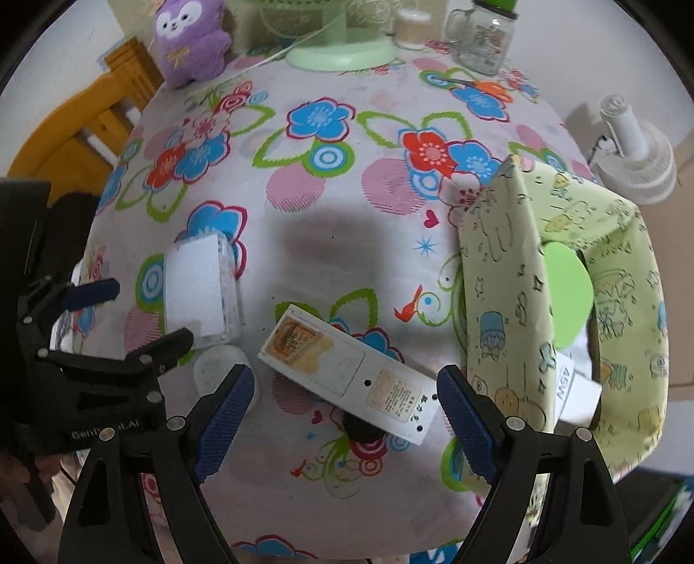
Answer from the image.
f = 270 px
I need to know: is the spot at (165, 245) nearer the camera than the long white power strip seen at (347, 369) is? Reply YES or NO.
NO

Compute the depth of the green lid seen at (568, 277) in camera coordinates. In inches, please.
6.5 inches, roughly.

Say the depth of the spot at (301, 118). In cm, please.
Somewhere near 24.6 centimetres.

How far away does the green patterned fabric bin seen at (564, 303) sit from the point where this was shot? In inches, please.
Depth: 6.3 inches.

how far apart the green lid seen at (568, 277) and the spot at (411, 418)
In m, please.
About 0.172 metres.

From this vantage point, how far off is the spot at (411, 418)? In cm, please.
It's about 15.3 centimetres away.

